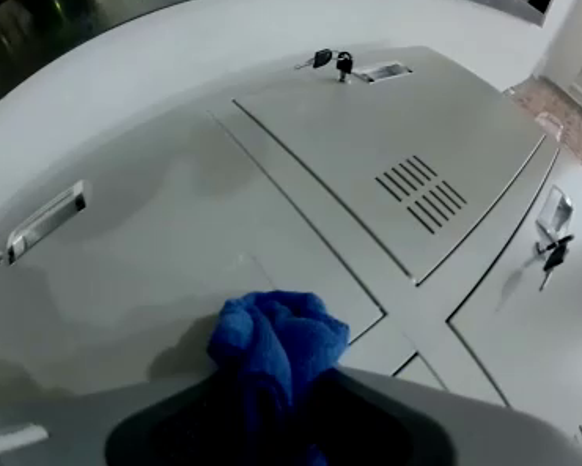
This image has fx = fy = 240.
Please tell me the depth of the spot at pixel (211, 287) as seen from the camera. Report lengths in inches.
~5.6 in

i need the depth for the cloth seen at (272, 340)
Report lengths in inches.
~3.4 in

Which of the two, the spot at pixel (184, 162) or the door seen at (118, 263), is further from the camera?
the spot at pixel (184, 162)

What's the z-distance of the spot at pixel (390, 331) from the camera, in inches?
~5.3 in

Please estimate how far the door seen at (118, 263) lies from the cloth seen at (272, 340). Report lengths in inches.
~5.3 in

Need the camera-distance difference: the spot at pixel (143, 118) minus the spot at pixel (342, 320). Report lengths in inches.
~5.0 in

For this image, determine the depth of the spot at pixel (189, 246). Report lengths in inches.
~6.1 in

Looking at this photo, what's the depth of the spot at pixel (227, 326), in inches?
~3.5 in

